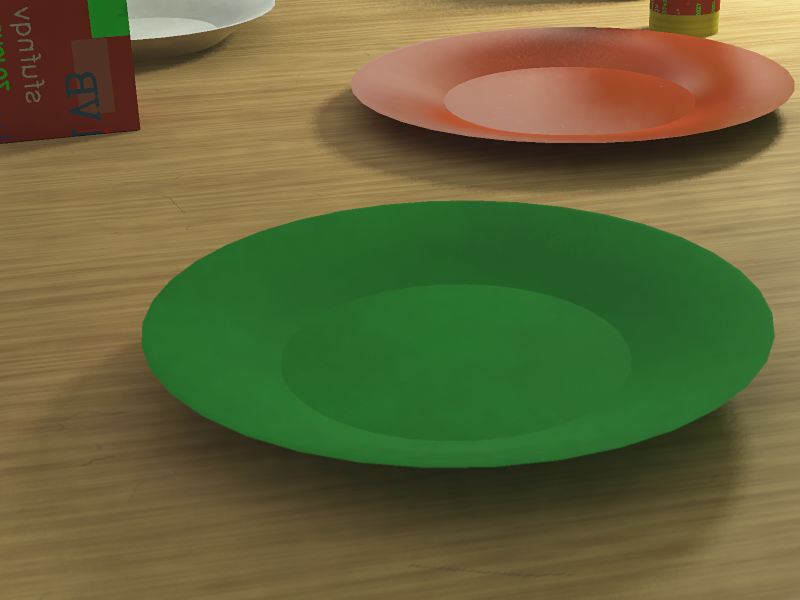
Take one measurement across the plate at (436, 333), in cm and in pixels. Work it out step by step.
True size: about 20.4 cm
Endpoints: (142, 340), (773, 327)
Apparent size = sqrt((773 - 142)^2 + (340 - 327)^2) = 631 px
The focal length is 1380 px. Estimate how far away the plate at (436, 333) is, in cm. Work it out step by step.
Distance = focal length * true size / apparent size = 1380 * 20.4 / 631 = 44.6 cm
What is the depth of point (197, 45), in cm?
88.0
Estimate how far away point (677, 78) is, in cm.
78.1
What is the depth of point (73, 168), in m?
0.680
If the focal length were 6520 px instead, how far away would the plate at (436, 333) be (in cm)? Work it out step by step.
Distance = focal length * true size / apparent size = 6520 * 20.4 / 631 = 210.8 cm
